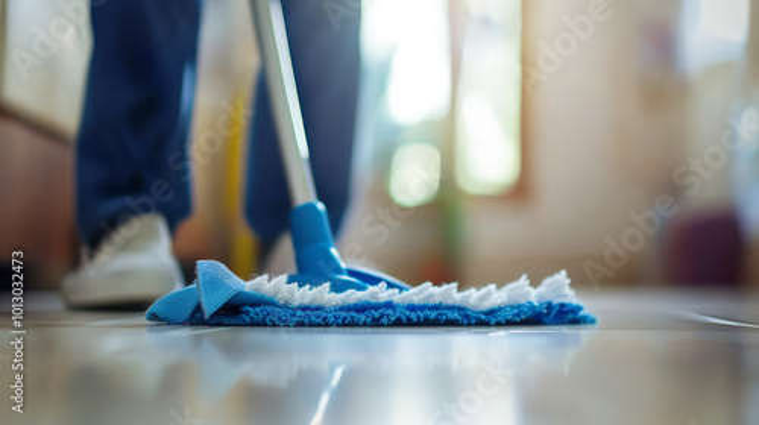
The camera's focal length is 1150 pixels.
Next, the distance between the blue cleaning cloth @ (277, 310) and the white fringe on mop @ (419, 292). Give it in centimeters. 13.7 cm
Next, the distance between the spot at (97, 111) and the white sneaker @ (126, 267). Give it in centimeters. 21.8 cm
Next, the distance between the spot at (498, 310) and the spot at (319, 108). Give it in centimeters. 57.6 cm
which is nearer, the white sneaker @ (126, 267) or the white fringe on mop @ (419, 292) the white fringe on mop
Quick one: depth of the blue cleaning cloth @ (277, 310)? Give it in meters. 1.062 m
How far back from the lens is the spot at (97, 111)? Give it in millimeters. 1421 mm
